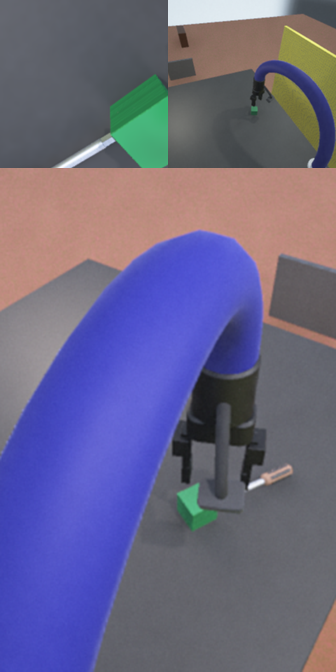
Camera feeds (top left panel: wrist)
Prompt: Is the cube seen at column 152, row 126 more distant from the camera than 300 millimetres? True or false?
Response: False

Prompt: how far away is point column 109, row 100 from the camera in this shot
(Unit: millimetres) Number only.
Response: 177

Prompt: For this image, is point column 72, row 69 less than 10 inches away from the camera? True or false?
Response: True

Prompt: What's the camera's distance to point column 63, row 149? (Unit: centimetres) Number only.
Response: 19.7

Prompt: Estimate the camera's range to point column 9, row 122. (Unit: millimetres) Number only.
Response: 192

